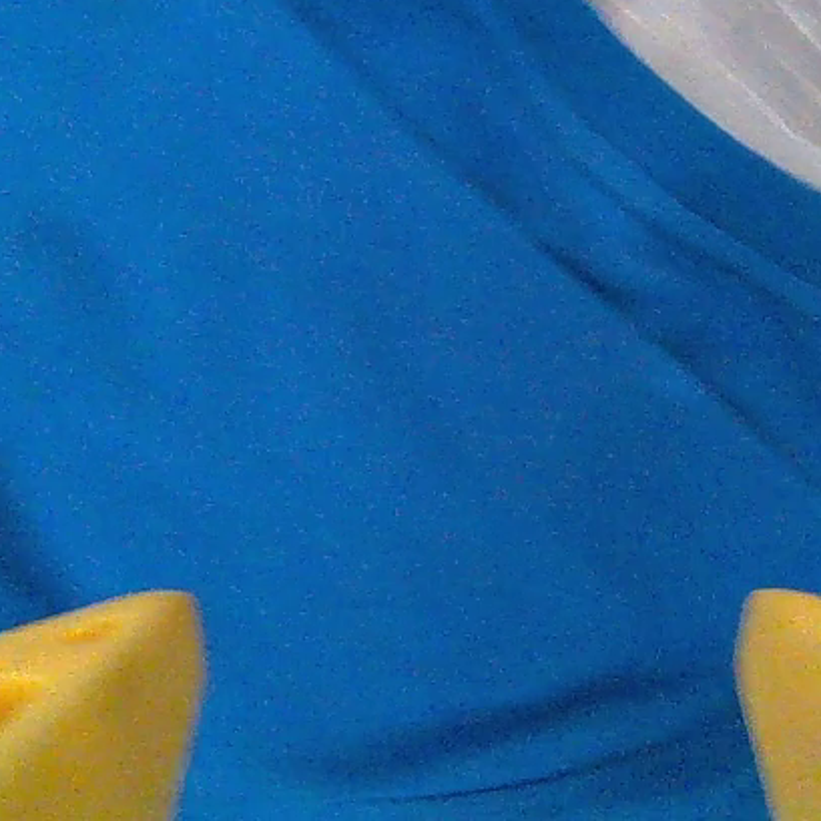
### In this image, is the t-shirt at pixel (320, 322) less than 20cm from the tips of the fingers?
Yes.

